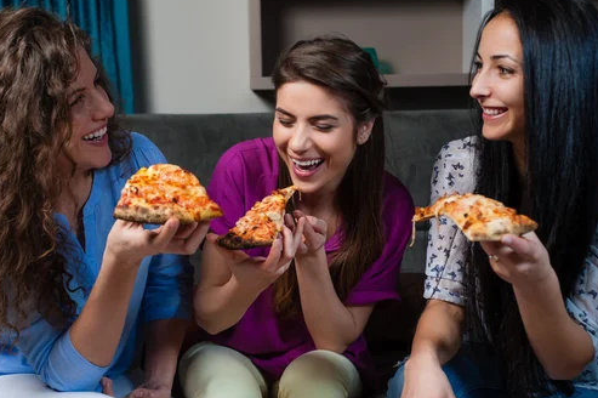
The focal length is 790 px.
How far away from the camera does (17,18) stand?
4.95 feet

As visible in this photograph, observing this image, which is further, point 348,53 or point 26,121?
point 348,53

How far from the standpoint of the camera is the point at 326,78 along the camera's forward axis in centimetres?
177

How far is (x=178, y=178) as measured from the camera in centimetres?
147

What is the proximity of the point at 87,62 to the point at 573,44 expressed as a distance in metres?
0.93

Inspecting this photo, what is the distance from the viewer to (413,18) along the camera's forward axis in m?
3.41

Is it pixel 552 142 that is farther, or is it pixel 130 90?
pixel 130 90

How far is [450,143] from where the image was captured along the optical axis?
186 centimetres

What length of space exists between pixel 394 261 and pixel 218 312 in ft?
1.52

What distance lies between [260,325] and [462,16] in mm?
2059

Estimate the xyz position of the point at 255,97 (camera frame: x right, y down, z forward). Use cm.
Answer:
(-19, -43, 341)

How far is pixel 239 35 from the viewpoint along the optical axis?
341 centimetres

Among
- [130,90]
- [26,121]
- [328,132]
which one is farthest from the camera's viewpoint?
[130,90]

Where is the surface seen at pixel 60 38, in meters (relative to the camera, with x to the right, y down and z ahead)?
(-0.46, -0.31, 1.52)

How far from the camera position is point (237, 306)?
1649mm

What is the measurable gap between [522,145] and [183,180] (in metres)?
0.69

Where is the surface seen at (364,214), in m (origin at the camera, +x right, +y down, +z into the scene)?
(0.15, 0.04, 1.87)

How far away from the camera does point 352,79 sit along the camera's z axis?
1.80 metres

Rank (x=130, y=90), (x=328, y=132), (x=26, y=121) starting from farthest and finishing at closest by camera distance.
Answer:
(x=130, y=90) → (x=328, y=132) → (x=26, y=121)

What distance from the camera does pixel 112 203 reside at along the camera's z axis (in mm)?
1689

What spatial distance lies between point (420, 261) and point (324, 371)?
36.9 inches

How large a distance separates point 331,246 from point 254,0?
145 cm

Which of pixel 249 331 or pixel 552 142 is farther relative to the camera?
pixel 249 331
